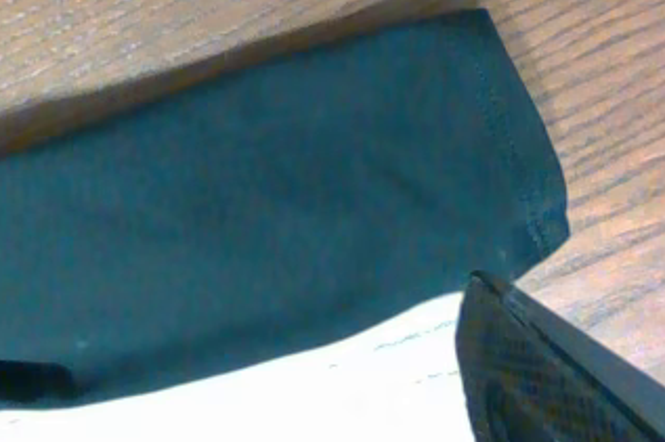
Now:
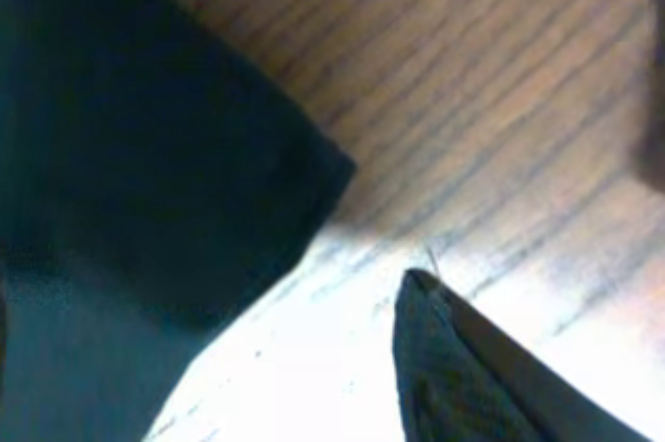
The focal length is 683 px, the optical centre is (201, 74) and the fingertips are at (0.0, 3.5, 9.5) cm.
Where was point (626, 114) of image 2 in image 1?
out of view
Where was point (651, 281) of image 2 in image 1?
out of view
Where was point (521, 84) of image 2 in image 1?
out of view
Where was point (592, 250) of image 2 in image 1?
out of view
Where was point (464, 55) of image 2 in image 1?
[634, 109]
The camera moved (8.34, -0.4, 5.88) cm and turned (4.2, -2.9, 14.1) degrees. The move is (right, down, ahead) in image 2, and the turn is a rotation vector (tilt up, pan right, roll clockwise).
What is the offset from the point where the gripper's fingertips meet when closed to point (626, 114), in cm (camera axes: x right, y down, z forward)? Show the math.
Match in image 1: out of view, so can't triangulate
Depth by eye ~ 12.1 cm
Right of the camera = (x - centre x) * depth / focal length = (626 - 201) * 12.1 / 683 = 7.5 cm
Down from the camera = (y - centre y) * depth / focal length = (114 - 74) * 12.1 / 683 = 0.7 cm
Offset = (right, down, depth) - fingertips = (7.5, 0.7, 12.1) - (0.0, 3.5, 9.5) = (7.5, -2.8, 2.6) cm
Would closing now pinch that exact spot? no
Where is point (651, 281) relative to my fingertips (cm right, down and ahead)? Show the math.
Match in image 1: out of view, so can't triangulate
Depth by eye ~ 12.2 cm
Right of the camera = (x - centre x) * depth / focal length = (651 - 201) * 12.2 / 683 = 8.0 cm
Down from the camera = (y - centre y) * depth / focal length = (281 - 74) * 12.2 / 683 = 3.7 cm
Offset = (right, down, depth) - fingertips = (8.0, 3.7, 12.2) - (0.0, 3.5, 9.5) = (8.0, 0.2, 2.7) cm
Would closing now pinch that exact spot? no
